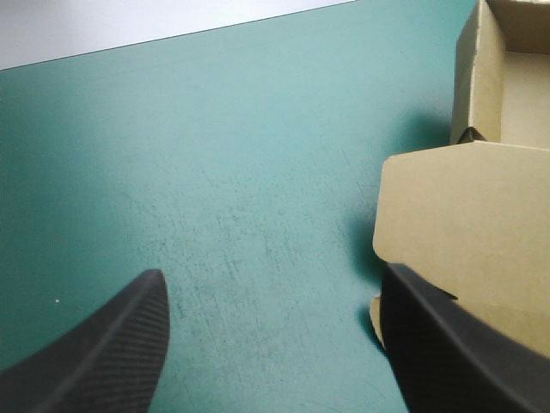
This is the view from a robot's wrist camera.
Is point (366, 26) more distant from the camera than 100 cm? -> No.
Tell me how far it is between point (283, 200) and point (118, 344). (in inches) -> 18.1 in.
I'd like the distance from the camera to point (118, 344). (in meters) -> 0.085 m.
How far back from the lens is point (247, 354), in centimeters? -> 44.9 cm.
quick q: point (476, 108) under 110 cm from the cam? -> Yes.
